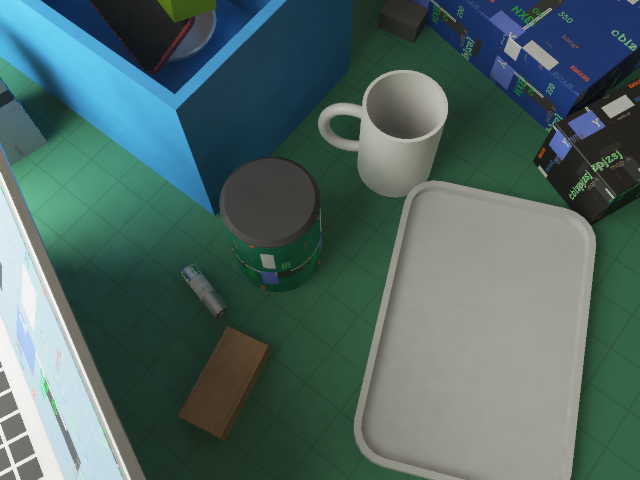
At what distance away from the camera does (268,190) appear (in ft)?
1.597

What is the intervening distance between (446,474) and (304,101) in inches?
13.45

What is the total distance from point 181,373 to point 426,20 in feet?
1.367

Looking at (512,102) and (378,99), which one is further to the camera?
(512,102)

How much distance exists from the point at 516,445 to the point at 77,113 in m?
0.493

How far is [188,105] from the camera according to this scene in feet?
1.485

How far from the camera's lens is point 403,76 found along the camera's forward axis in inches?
21.47

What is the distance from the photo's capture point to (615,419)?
0.530 m

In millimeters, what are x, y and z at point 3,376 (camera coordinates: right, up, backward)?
(-253, -109, -534)

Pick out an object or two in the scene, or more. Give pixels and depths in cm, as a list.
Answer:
- tray (479, 339): 55.2 cm
- battery (205, 291): 55.8 cm

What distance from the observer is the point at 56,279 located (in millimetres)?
381

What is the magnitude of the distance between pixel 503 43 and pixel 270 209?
28.1 cm

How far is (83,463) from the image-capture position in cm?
42.1

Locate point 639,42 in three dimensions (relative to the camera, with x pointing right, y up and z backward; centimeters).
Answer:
(28.1, 17.4, -58.8)

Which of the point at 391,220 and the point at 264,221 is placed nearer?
the point at 264,221

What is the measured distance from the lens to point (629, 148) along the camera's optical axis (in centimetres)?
54.7

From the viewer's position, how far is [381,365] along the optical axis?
0.545 meters

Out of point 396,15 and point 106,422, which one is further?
point 396,15
